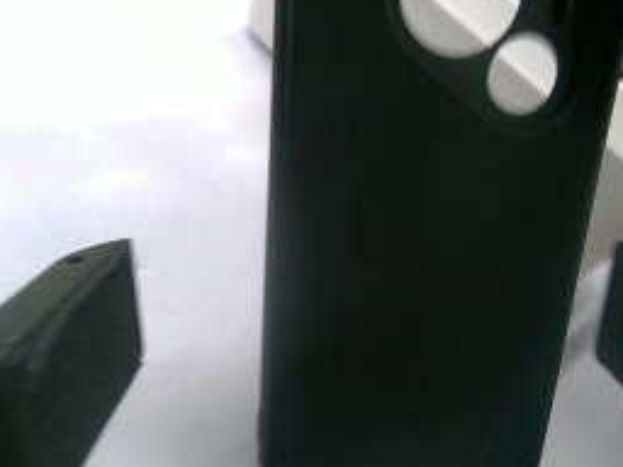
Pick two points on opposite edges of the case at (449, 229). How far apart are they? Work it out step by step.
Actual span ≈ 7.8 cm
Opposite edges: (269, 223), (585, 235)
Span in the image = √((585 - 269)² + (235 - 223)²) = 316 px
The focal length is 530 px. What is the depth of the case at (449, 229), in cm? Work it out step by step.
Distance from the camera = focal length · actual span / span in the image = 530 · 7.8 / 316 = 13.1 cm
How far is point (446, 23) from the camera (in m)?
0.250
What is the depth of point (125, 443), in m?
0.164
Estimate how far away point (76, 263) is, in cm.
8.3
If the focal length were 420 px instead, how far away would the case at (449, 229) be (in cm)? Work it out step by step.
Distance from the camera = focal length · actual span / span in the image = 420 · 7.8 / 316 = 10.4 cm
